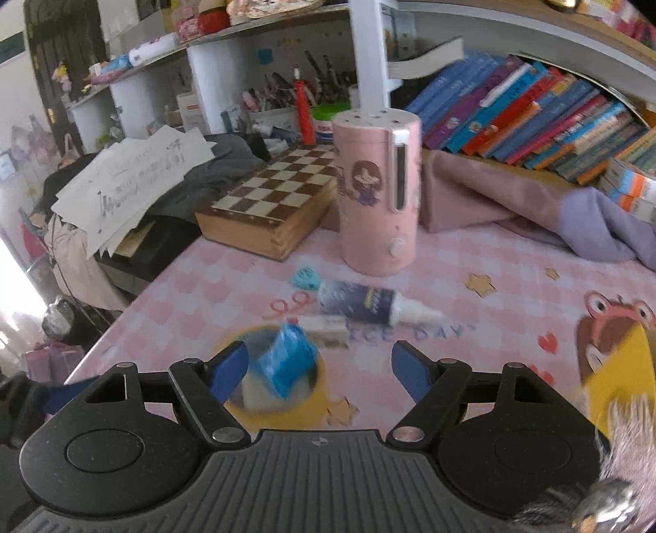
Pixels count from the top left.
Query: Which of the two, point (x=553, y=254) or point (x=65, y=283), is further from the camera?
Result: Point (x=65, y=283).
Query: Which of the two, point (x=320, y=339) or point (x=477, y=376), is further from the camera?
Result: Point (x=320, y=339).
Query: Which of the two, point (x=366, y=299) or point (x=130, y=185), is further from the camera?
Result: Point (x=130, y=185).
